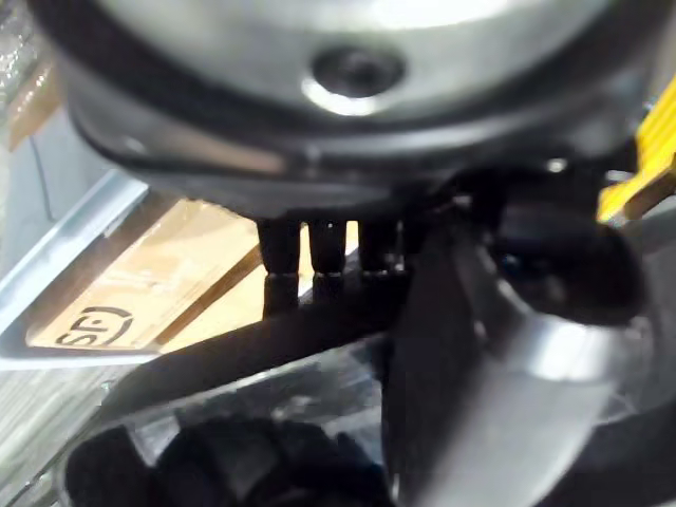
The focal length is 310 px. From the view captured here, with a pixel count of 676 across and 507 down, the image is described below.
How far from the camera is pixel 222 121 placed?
4.7 cm

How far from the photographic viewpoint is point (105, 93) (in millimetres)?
44

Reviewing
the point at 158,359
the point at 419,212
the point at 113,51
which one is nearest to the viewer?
the point at 113,51

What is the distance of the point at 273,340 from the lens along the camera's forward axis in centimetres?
9.4

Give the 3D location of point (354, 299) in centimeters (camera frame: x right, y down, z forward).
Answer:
(0.1, 0.9, 9.6)

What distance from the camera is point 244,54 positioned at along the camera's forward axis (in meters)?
0.043

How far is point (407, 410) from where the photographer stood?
0.239 feet

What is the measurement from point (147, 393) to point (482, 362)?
0.301ft

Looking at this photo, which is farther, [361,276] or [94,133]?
[361,276]

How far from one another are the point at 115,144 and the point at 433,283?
0.060 metres

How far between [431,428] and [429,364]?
0.040 feet

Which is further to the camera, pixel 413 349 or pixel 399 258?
pixel 399 258

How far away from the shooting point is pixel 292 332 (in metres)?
0.094

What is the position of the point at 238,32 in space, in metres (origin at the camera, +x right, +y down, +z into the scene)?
(-0.015, -0.031, 0.041)

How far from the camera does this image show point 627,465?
0.481 ft

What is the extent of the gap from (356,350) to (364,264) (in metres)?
0.043

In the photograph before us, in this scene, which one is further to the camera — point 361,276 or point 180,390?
point 361,276

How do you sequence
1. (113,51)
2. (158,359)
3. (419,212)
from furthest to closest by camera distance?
(158,359), (419,212), (113,51)

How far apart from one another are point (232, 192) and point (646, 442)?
0.684 ft

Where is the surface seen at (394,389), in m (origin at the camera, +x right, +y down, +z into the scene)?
(0.011, 0.030, 0.080)

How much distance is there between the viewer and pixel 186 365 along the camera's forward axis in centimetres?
9.3

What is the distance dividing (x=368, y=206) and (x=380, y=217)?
0.038 feet

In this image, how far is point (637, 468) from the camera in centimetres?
14.5
